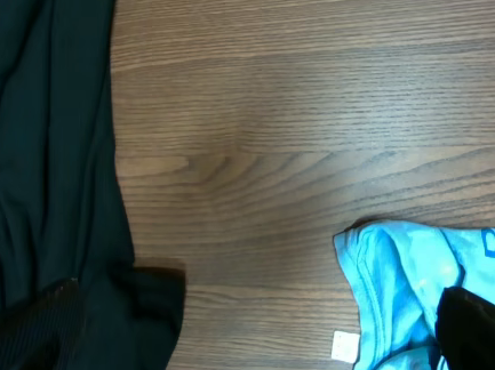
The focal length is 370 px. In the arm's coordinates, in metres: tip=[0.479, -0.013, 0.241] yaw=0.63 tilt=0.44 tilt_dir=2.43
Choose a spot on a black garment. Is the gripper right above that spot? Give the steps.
Black garment: at (24, 219)
Where the gripper would land: (289, 199)
Gap right in the image ≈ -0.252 m
Gap up in the image ≈ -0.024 m
Image right, in the arm's axes = (cos(yaw), sin(yaw)) = (cos(0.63), sin(0.63)) = (0.808, 0.589)
Image up, in the arm's axes = (-sin(yaw), cos(yaw)) = (-0.589, 0.808)
Move = gap right × image right + gap up × image up = -0.252 × (0.808, 0.589) + (-0.024) × (-0.589, 0.808) = (-0.189, -0.168) m
New position = tip + move = (0.479, -0.013) + (-0.189, -0.168) = (0.290, -0.181) m
Length of the move = √((-0.189)² + (-0.168)²) = 0.253 m
Lined up (within 0.02 m)? 0.253 ≥ 0.02, so no
